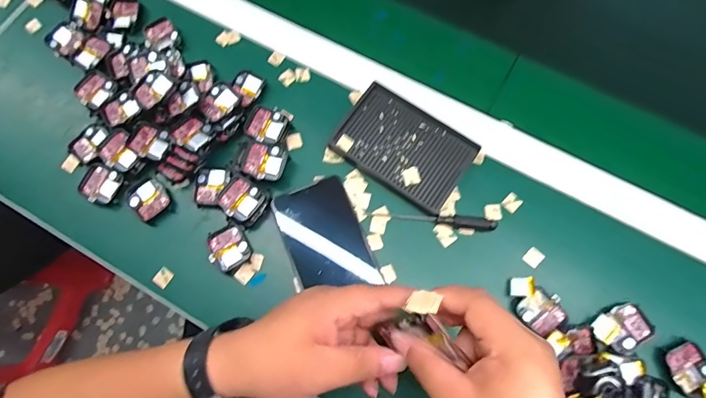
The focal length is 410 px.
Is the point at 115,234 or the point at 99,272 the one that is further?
the point at 99,272

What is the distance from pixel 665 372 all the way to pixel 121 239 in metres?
0.536

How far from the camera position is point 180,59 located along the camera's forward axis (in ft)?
1.517

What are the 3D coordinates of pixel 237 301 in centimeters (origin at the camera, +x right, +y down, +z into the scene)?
(-11.5, 10.2, 40.5)

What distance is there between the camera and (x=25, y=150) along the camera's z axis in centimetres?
46.4

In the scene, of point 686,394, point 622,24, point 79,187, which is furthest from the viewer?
point 622,24

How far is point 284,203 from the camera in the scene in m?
0.416

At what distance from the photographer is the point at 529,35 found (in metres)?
0.668

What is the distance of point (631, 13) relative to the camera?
57.7cm

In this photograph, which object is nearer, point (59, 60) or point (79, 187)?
point (79, 187)

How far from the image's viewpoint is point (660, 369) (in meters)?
0.372

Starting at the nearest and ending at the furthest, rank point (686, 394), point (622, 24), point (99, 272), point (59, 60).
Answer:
point (686, 394), point (59, 60), point (622, 24), point (99, 272)

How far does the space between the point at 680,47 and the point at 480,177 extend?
1.356ft

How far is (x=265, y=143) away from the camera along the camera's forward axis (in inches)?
16.73

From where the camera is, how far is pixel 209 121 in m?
0.431

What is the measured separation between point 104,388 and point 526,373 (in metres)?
0.314

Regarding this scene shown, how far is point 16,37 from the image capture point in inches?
19.50

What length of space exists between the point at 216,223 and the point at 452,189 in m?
0.248

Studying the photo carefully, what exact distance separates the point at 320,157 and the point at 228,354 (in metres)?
0.225

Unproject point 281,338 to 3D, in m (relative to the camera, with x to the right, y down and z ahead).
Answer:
(-0.050, 0.098, 0.285)

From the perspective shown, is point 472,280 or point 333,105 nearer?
point 472,280

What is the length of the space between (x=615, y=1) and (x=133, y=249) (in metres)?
0.697

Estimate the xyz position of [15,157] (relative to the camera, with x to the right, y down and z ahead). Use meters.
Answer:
(-0.385, -0.047, 0.464)
